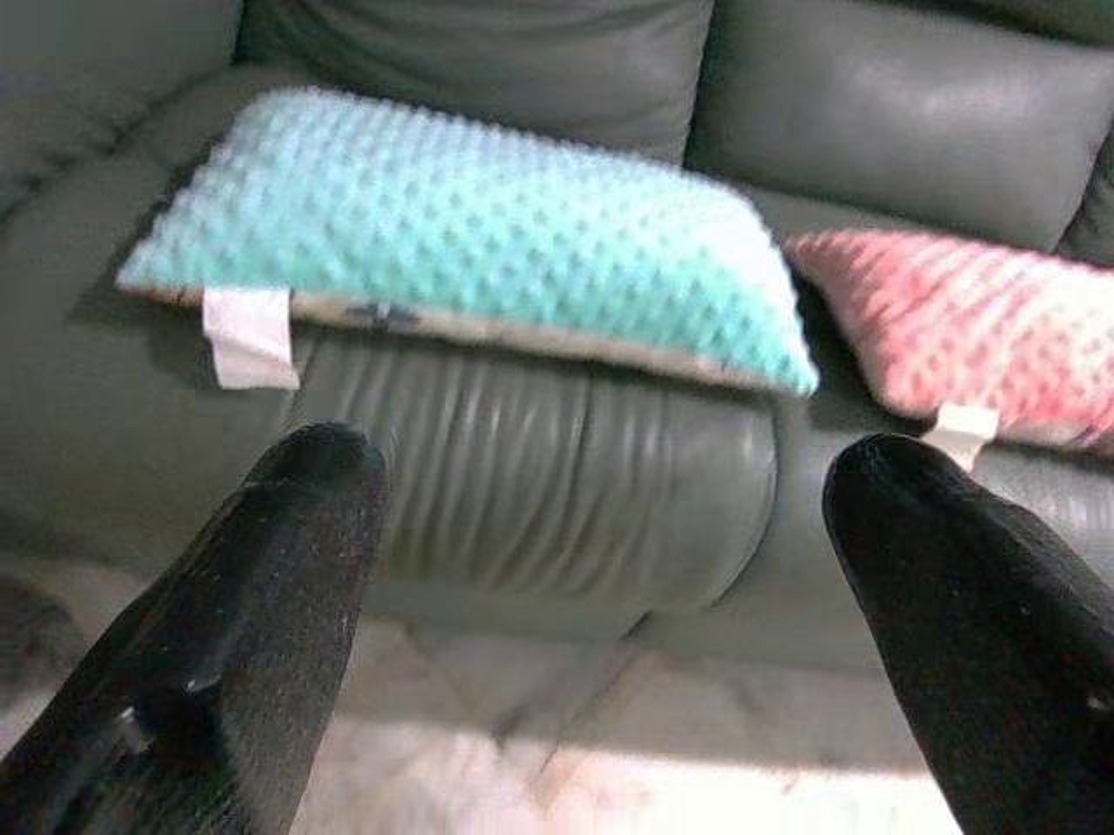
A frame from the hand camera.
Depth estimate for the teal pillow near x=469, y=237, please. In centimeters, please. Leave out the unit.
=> 42.9
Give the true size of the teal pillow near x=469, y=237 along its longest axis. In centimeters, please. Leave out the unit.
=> 39.9
